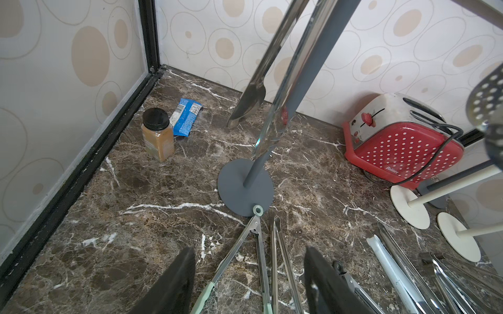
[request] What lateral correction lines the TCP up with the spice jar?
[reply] 16.5 centimeters to the left
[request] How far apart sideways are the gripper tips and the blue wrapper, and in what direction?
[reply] 17.0 centimeters to the left
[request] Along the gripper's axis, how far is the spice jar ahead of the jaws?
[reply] approx. 23.7 centimeters
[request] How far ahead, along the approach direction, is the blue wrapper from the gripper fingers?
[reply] approx. 37.8 centimeters
